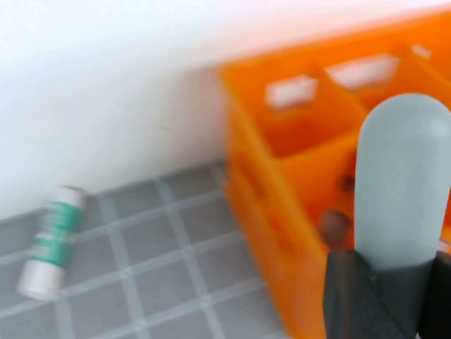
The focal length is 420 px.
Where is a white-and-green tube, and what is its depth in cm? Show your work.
Position in the image: (41, 280)
Edge pixels: (34, 298), (75, 188)
Span in pixels = √((75 - 34)² + (298 - 188)²) = 117 px
True span ≈ 9.5 cm
Distance from the camera = focal length · true span / span in pixels = 420 · 9.5 / 117 = 34.1 cm
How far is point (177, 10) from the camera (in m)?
0.270
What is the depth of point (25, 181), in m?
0.351
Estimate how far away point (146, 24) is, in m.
0.271
